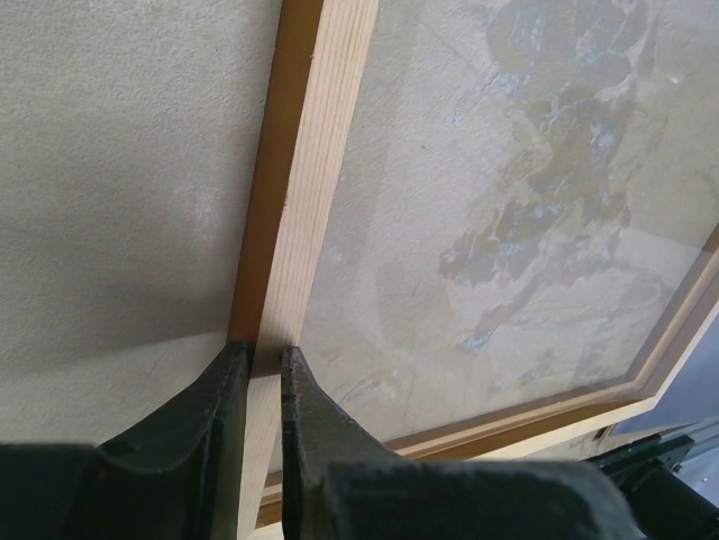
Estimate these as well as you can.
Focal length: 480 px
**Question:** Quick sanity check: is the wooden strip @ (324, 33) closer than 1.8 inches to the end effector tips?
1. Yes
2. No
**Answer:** 2. No

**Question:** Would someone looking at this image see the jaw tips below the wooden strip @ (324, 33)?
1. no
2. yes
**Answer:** 2. yes

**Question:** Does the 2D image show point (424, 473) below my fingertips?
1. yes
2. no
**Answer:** 1. yes

